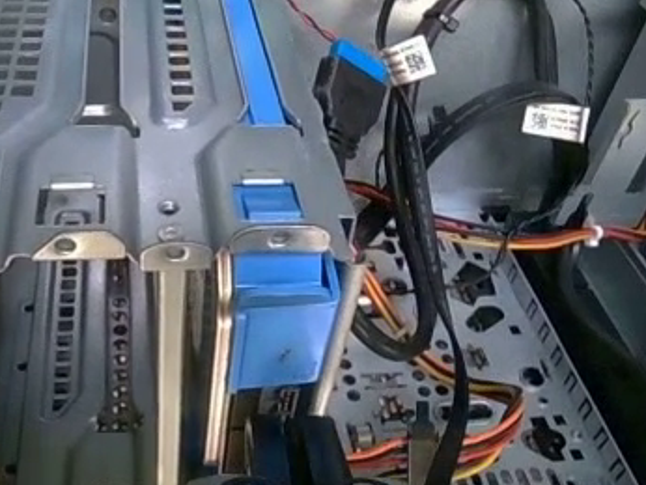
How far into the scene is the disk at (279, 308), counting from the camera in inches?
From the look of it, the disk at (279, 308) is 5.6 inches from the camera.
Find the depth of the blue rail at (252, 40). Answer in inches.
The depth of the blue rail at (252, 40) is 7.4 inches.
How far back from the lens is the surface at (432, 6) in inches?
The camera's distance to the surface at (432, 6) comes out to 10.9 inches.
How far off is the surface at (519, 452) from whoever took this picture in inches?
The photo places the surface at (519, 452) at a depth of 10.7 inches.
